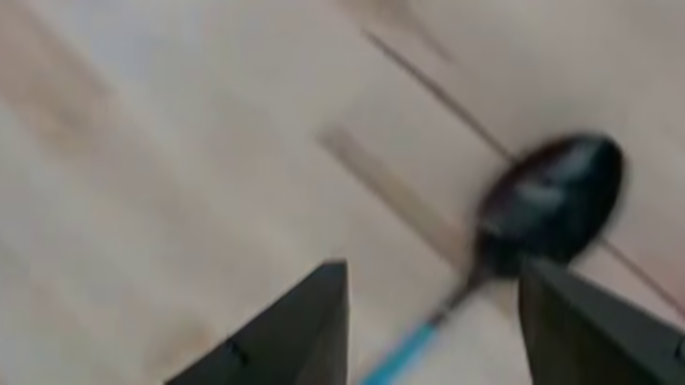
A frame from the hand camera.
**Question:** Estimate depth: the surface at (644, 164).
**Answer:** about 21.2 centimetres

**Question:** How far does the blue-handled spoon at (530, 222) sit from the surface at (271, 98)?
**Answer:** about 11.3 centimetres

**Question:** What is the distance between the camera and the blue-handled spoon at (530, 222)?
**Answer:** about 20.6 centimetres

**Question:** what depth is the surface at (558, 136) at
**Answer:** about 22.0 centimetres

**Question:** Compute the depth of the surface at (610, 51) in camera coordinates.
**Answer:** about 21.4 centimetres

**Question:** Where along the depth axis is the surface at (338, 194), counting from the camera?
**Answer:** about 24.3 centimetres

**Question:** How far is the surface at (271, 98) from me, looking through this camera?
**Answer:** about 24.9 centimetres

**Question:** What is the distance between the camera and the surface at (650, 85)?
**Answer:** about 21.1 centimetres

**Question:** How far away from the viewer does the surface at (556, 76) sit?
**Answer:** about 21.9 centimetres

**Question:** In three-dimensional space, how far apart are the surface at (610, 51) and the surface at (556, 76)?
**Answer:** about 2.1 centimetres

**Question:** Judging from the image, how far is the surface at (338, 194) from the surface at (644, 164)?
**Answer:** about 11.5 centimetres

